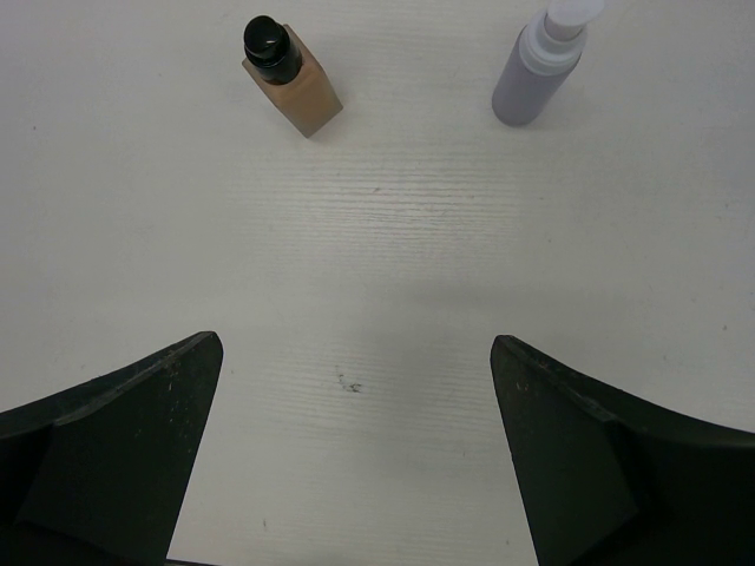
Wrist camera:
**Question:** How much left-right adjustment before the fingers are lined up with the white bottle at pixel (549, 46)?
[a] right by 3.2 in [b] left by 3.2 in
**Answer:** a

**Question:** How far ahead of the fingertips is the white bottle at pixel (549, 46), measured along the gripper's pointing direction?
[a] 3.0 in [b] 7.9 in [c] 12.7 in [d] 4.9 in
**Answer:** d

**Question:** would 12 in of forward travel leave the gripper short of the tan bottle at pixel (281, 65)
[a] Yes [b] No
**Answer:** b

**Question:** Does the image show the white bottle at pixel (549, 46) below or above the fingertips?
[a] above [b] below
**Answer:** a

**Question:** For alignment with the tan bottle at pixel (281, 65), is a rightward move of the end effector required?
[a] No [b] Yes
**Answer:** a

